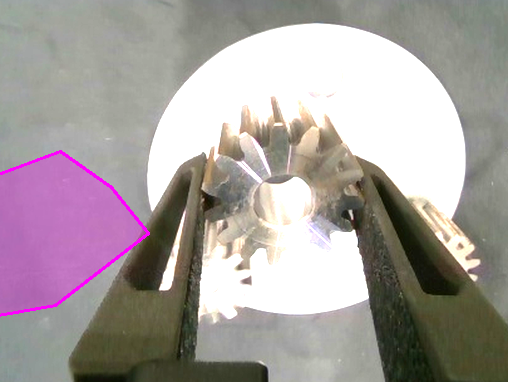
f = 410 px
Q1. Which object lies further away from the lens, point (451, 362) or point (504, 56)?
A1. point (504, 56)

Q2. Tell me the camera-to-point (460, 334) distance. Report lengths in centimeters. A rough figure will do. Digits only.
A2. 7

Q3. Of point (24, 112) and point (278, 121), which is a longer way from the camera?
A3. point (24, 112)

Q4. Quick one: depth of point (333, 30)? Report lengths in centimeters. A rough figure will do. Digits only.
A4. 16

